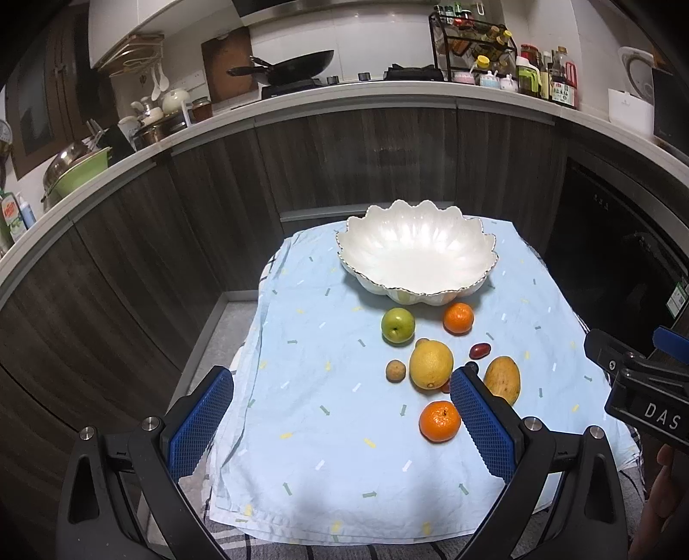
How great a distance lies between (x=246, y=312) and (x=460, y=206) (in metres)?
0.964

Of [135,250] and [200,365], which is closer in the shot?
[135,250]

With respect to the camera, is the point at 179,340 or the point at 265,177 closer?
the point at 265,177

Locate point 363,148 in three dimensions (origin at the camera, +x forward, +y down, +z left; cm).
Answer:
(67.8, -41.5, -6.3)

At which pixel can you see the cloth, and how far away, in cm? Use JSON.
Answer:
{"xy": [310, 431], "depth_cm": 28.0}

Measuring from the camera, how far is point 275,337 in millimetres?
391

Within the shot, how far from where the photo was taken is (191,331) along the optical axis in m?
0.903

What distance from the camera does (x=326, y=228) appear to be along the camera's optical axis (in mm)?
614

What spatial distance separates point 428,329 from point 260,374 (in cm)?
24.9

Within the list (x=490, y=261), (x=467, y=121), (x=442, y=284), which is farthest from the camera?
(x=467, y=121)

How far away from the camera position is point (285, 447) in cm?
26.7

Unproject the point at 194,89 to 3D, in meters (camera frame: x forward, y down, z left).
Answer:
(0.902, -1.049, 0.756)

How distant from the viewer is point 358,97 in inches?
22.40

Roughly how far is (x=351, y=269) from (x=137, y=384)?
28.78 inches

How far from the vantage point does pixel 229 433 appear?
27.6 centimetres

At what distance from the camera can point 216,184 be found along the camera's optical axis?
773 mm

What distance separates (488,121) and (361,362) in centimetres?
73.9

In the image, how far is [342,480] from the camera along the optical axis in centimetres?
23.3
